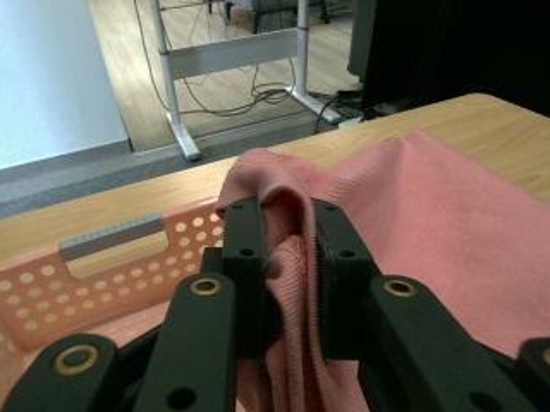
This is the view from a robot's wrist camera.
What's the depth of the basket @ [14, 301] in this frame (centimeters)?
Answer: 26.3 cm
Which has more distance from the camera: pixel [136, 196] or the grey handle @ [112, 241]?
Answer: Pixel [136, 196]
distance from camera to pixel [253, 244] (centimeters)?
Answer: 8.2 cm
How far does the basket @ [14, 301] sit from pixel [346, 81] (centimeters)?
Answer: 242.5 cm
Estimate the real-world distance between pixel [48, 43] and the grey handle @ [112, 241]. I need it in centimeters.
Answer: 146.8 cm
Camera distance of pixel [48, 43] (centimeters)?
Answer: 136.6 cm
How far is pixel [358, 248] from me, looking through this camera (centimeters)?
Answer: 8.2 cm
